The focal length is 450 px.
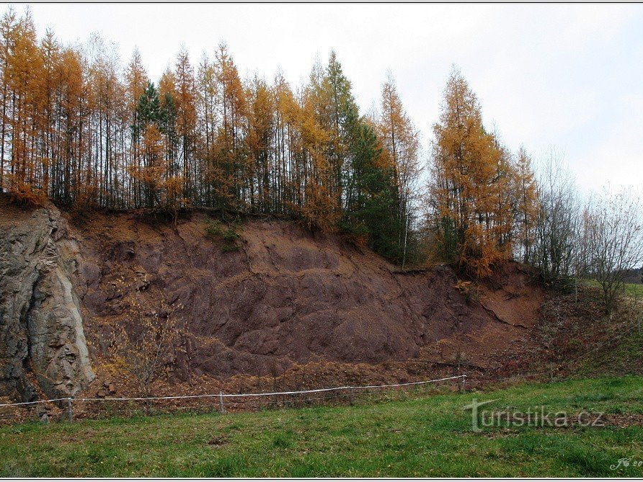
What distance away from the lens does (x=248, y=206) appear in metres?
23.2

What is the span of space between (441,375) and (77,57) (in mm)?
22208

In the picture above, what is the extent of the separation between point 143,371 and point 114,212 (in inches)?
326

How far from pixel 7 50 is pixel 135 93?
6.66 metres

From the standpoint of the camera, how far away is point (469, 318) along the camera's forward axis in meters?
24.7

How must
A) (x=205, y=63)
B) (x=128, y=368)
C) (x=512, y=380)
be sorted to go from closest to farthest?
1. (x=128, y=368)
2. (x=512, y=380)
3. (x=205, y=63)

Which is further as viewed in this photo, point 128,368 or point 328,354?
point 328,354

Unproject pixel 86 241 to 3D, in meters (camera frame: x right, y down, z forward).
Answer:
(-9.58, 0.03, 17.90)

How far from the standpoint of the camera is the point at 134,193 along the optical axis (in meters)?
22.2

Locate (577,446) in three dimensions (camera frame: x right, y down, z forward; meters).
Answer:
(4.41, 3.54, 7.83)

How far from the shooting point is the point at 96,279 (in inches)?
668

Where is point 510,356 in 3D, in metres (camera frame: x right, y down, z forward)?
(9.35, 5.74, 22.38)

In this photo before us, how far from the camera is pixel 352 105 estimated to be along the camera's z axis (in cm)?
2629

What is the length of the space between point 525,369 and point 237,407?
1378cm

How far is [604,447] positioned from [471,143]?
20.4m

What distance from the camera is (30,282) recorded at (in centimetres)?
1498

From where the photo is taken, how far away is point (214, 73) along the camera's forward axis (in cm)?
2361

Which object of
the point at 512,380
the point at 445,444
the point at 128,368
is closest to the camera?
the point at 445,444

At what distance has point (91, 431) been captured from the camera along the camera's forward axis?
10.8 meters

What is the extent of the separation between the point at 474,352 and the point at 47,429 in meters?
18.5

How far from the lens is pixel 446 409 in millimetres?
12606

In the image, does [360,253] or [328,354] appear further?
[360,253]

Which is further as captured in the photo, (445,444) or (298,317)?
(298,317)
